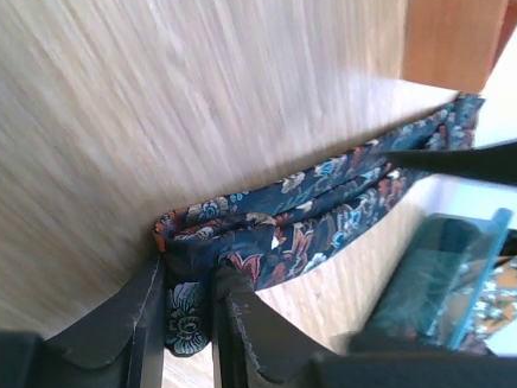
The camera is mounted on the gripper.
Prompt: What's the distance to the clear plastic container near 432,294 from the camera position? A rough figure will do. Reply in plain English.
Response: Maybe 483 millimetres.

